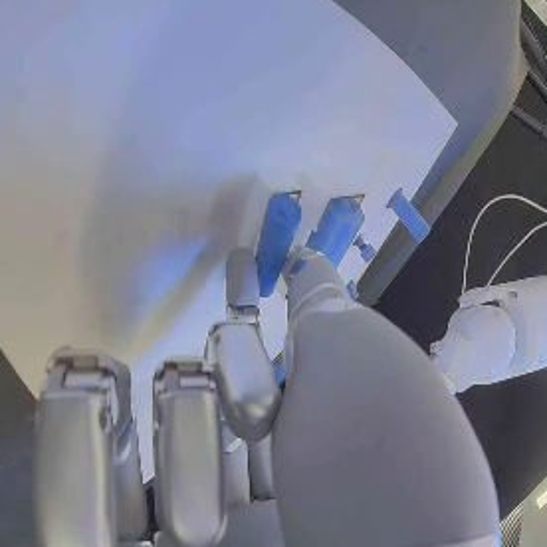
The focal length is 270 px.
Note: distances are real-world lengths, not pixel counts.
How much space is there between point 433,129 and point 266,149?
194 millimetres

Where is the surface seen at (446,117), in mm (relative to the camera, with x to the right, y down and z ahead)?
(164, -131, 218)

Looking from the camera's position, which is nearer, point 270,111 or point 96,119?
point 96,119

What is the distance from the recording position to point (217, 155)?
96 millimetres

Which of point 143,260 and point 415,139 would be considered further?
point 415,139

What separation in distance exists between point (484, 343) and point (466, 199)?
431 mm

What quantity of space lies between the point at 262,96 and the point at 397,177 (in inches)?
7.00

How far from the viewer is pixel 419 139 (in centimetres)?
20.6

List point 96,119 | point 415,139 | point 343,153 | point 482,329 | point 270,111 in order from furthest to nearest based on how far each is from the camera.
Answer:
point 482,329
point 415,139
point 343,153
point 270,111
point 96,119

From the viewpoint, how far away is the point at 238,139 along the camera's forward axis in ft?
0.32

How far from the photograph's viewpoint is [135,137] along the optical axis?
0.07 meters

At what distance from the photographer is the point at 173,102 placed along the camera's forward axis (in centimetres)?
7.3

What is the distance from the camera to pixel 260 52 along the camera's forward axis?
81mm

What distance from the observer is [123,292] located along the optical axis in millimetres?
101

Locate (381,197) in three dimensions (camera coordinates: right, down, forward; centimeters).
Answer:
(9.6, -5.8, 23.0)

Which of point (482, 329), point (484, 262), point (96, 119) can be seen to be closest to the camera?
point (96, 119)

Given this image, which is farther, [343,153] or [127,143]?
[343,153]

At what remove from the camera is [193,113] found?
8.0 cm

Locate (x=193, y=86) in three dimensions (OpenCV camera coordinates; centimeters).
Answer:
(-2.4, -4.6, 7.4)

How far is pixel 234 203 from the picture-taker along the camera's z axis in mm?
118

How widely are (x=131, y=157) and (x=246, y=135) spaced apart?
0.04 metres

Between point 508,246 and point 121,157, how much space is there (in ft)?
2.58
